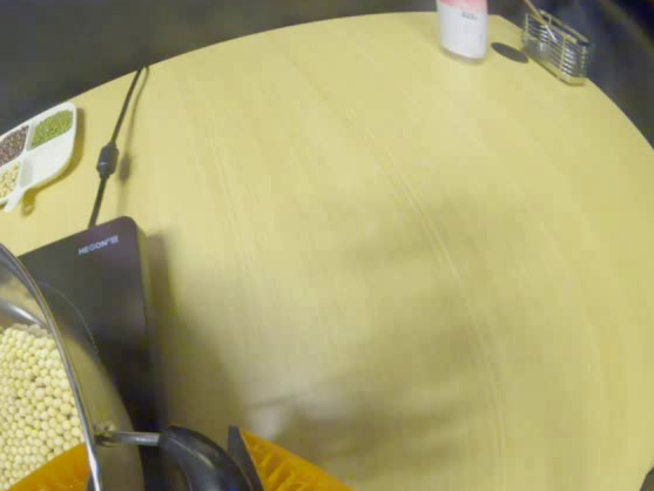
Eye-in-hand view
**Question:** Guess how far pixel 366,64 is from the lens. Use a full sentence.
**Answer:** Relative to the camera, pixel 366,64 sits at a depth of 40.1 centimetres.

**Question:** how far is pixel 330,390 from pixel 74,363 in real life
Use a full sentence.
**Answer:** The distance separating pixel 74,363 and pixel 330,390 is roughly 17.2 centimetres.

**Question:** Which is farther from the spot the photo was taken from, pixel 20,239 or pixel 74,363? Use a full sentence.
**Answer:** Between pixel 20,239 and pixel 74,363, the one lying at greater depth is pixel 20,239.

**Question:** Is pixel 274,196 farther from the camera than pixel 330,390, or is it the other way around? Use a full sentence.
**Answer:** As for pixel 274,196 and pixel 330,390, the farther away is pixel 274,196.

